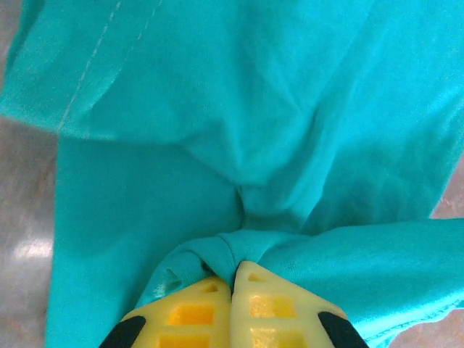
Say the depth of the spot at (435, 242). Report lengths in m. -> 0.117
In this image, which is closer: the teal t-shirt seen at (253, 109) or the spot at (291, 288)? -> spot at (291, 288)
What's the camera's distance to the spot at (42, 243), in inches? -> 3.7
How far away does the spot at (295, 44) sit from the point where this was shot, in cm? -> 9.2
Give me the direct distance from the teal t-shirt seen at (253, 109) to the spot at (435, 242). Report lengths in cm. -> 9.4
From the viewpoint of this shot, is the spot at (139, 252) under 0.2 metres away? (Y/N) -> Y
